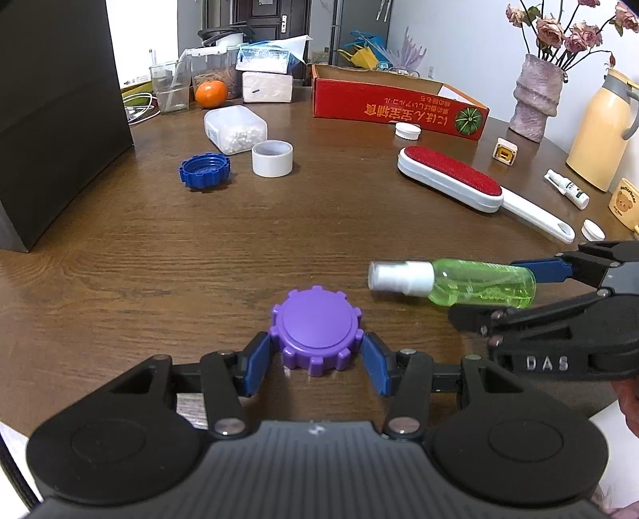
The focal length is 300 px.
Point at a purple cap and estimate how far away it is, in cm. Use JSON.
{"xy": [316, 328], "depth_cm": 15.4}
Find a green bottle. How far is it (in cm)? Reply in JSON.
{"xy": [449, 282], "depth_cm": 17.6}
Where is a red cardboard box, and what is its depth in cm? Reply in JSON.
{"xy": [354, 94], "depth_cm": 43.1}
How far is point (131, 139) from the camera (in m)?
0.367
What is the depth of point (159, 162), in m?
0.330
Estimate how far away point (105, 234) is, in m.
0.229
